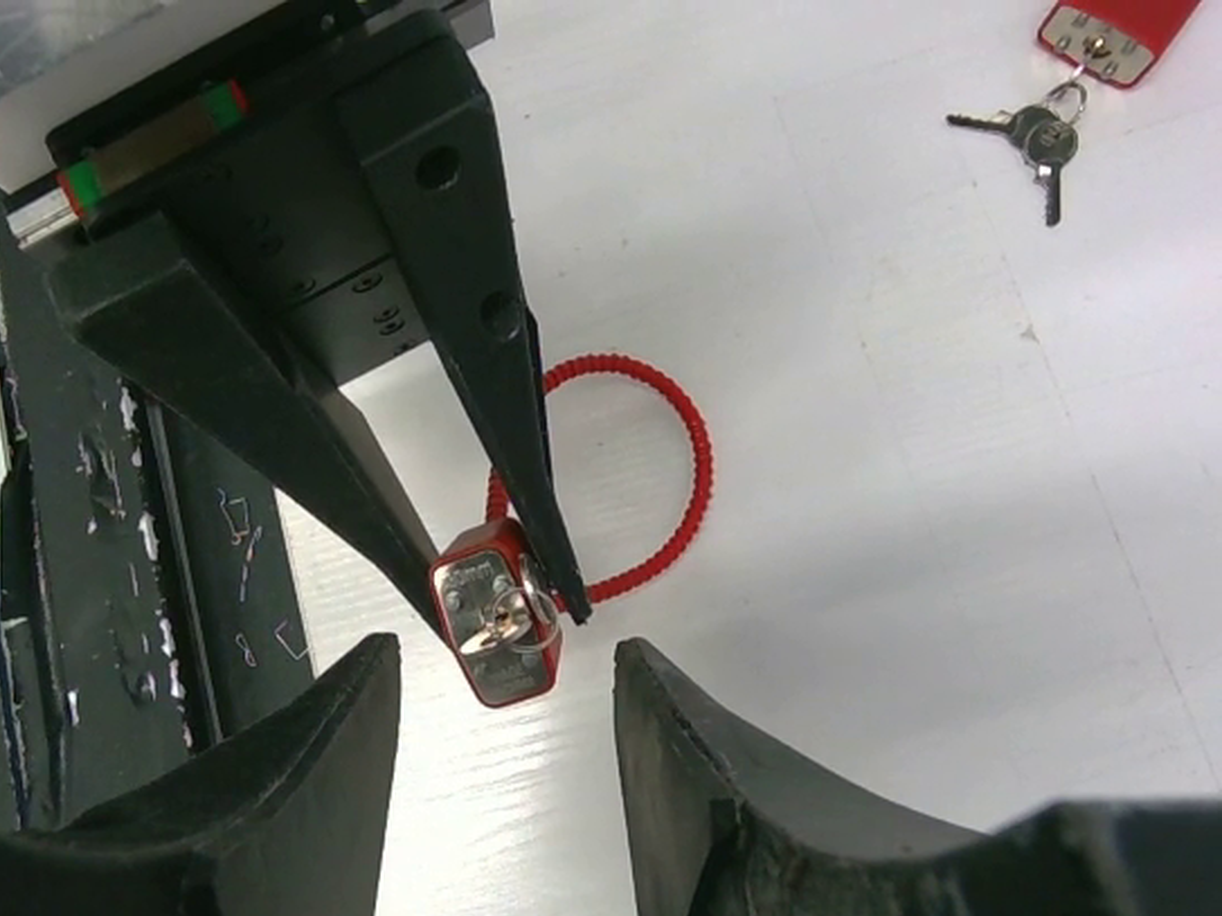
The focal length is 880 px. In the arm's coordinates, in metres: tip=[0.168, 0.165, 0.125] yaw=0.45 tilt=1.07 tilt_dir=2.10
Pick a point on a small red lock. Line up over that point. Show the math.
Small red lock: pixel (493, 602)
Spot straight below the gripper: (571, 686)
Offset right in the picture ≈ -0.006 m
Offset up in the picture ≈ 0.012 m
Picture right, in the arm's axes = (cos(yaw), sin(yaw)) = (cos(0.45), sin(0.45)) = (0.900, 0.435)
Picture up, in the arm's axes = (-sin(yaw), cos(yaw)) = (-0.435, 0.900)
Move = offset right × picture right + offset up × picture up = -0.006 × (0.900, 0.435) + 0.012 × (-0.435, 0.900) = (-0.011, 0.008) m
Target = tip + move = (0.168, 0.165) + (-0.011, 0.008) = (0.157, 0.173) m
Length of the move = √((-0.011)² + 0.008²) = 0.014 m
Lined up to begin with (within 0.02 m)? 0.014 < 0.02, so yes
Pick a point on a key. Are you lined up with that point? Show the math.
Key: pixel (1054, 145)
Spot straight below the gripper: (571, 686)
Offset right in the picture ≈ 0.151 m
Offset up in the picture ≈ 0.159 m
Picture right, in the arm's axes = (cos(yaw), sin(yaw)) = (cos(0.45), sin(0.45)) = (0.900, 0.435)
Picture up, in the arm's axes = (-sin(yaw), cos(yaw)) = (-0.435, 0.900)
Move = offset right × picture right + offset up × picture up = 0.151 × (0.900, 0.435) + 0.159 × (-0.435, 0.900) = (0.067, 0.209) m
Target = tip + move = (0.168, 0.165) + (0.067, 0.209) = (0.235, 0.374) m
Length of the move = √(0.067² + 0.209²) = 0.219 m
Lined up (within 0.02 m)? 0.219 ≥ 0.02, so no
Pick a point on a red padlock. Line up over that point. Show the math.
Red padlock: pixel (1115, 39)
Spot straight below the gripper: (571, 686)
Offset right in the picture ≈ 0.165 m
Offset up in the picture ≈ 0.183 m
Picture right, in the arm's axes = (cos(yaw), sin(yaw)) = (cos(0.45), sin(0.45)) = (0.900, 0.435)
Picture up, in the arm's axes = (-sin(yaw), cos(yaw)) = (-0.435, 0.900)
Move = offset right × picture right + offset up × picture up = 0.165 × (0.900, 0.435) + 0.183 × (-0.435, 0.900) = (0.069, 0.236) m
Target = tip + move = (0.168, 0.165) + (0.069, 0.236) = (0.237, 0.401) m
Length of the move = √(0.069² + 0.236²) = 0.246 m
Lined up to begin with (within 0.02 m)? 0.246 ≥ 0.02, so no
